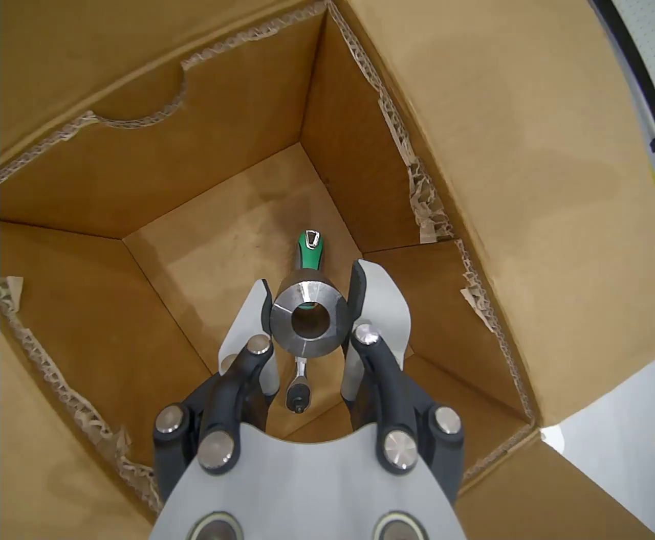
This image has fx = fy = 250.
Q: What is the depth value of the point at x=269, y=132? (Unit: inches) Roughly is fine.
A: The camera is 8 inches from the point at x=269, y=132.
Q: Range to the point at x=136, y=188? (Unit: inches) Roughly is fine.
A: Roughly 7 inches.
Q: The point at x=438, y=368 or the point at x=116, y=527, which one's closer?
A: Should be the point at x=116, y=527.
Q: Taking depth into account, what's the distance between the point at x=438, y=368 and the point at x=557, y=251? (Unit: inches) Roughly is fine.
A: Approximately 7 inches.
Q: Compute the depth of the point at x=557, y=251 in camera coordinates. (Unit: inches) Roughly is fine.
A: The depth is 5 inches.
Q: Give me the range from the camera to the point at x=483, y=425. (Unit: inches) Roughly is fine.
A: I'd say 7 inches.
